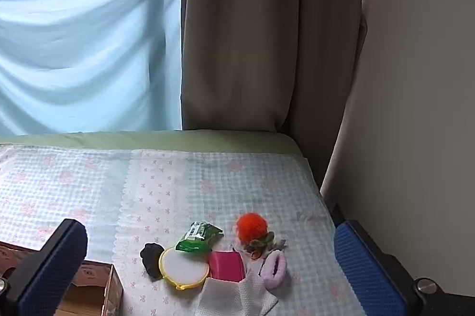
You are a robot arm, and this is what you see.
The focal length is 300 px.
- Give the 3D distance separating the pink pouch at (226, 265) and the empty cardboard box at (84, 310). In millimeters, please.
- Around 317 millimetres, point to point.
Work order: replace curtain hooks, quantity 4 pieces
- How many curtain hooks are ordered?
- 4 pieces
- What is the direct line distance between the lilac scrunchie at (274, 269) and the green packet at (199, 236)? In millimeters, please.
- My estimate is 177 millimetres.
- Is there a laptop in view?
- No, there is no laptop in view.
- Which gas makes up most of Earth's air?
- Nitrogen
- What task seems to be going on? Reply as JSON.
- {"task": "picking up small items from a bed, perhaps to put them in a box"}
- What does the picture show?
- A gripper faces a small group of colourful items on a patterned bedspread, with an open box at the left and curtains behind.
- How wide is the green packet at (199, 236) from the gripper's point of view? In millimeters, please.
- Probably around 66 millimetres.
